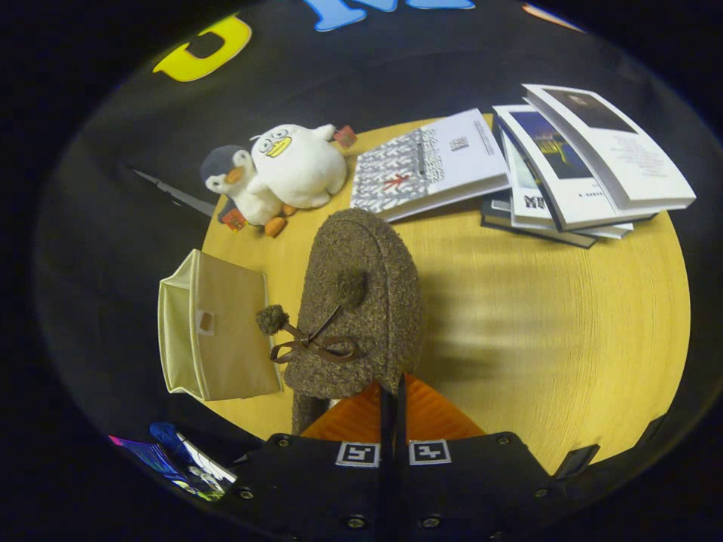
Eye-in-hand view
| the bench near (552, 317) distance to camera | 22.8 cm |
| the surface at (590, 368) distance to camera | 18.0 cm |
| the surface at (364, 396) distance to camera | 11.3 cm |
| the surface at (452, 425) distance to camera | 7.8 cm |
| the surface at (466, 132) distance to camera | 26.9 cm |
